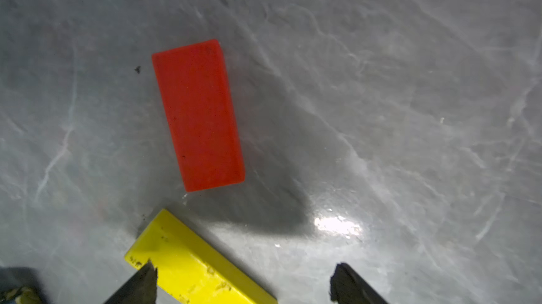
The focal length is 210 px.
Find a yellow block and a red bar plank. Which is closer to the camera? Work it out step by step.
Yellow block: pixel (199, 276), depth ≈ 11.0 cm
Red bar plank: pixel (188, 68), depth ≈ 8.8 cm
Comparison: 8.8 < 11.0
Closer: red bar plank
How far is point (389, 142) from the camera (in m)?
0.107
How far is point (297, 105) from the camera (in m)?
0.104
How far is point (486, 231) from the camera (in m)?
0.116
